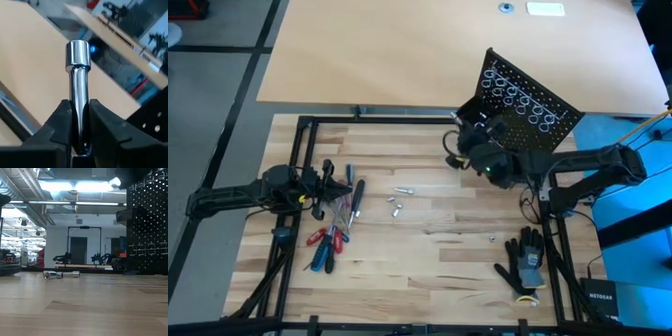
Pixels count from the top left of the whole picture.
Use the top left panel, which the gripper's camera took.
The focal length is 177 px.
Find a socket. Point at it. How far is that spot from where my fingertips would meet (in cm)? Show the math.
Where the fingertips would meet: pixel (78, 109), depth ≈ 10.9 cm
Socket: pixel (77, 85), depth ≈ 10.6 cm
Ahead = object depth − fingertip depth = 10.6 − 10.9 = -0.3 cm
Right of the fingertips ≈ -0.1 cm
Down from the fingertips ≈ -1.4 cm
Total distance = √(ahead² + right² + down²) = √((-0.3)² + (-0.1)² + (-1.4)²) = 1.4 cm
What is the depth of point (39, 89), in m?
0.634
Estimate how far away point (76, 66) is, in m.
0.111
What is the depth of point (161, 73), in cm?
237.8
